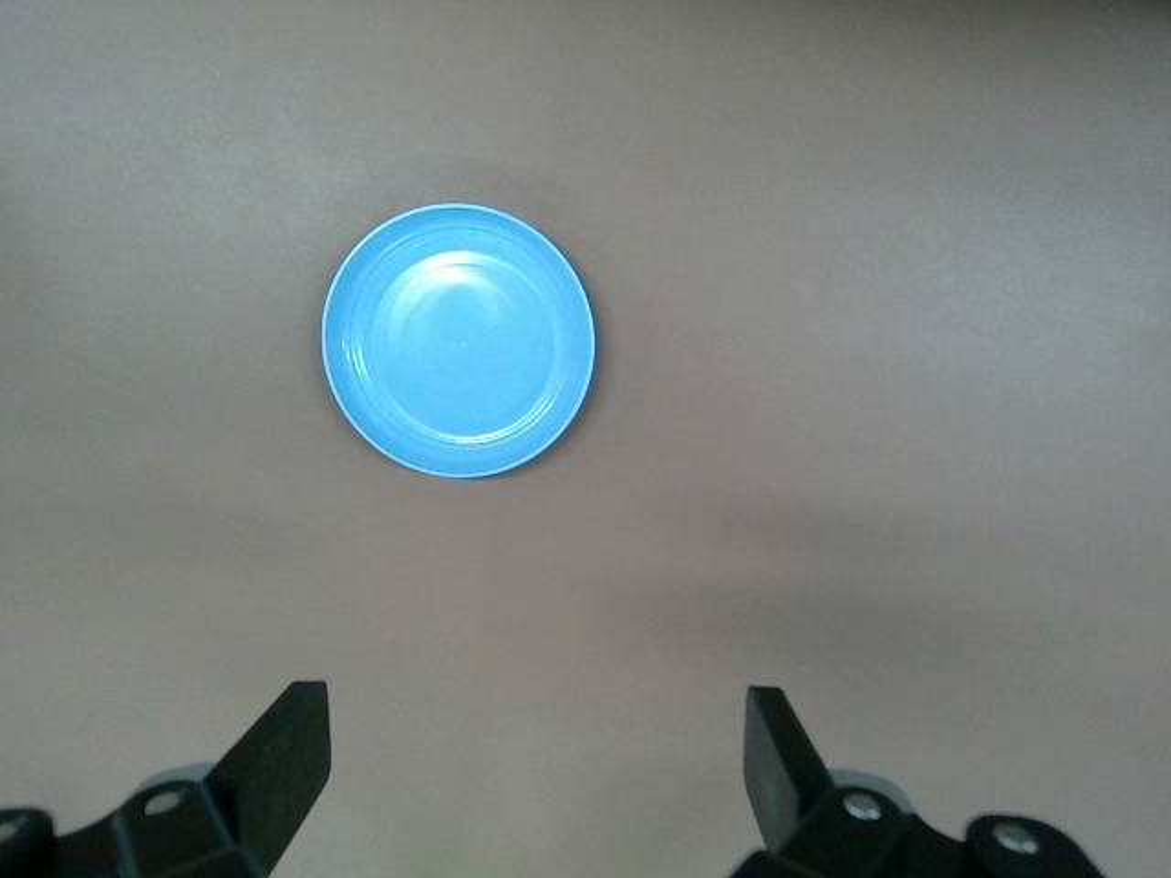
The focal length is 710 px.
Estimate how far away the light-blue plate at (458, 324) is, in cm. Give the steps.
True size ~ 19.8 cm
Edge pixels: (458, 205), (458, 476)
Size in the image = 476 - 205 = 271 px
Distance from the camera = focal length * true size / size in the image = 710 * 19.8 / 271 = 51.9 cm
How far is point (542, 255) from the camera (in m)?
0.516
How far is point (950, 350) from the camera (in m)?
0.549
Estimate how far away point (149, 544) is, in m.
0.555
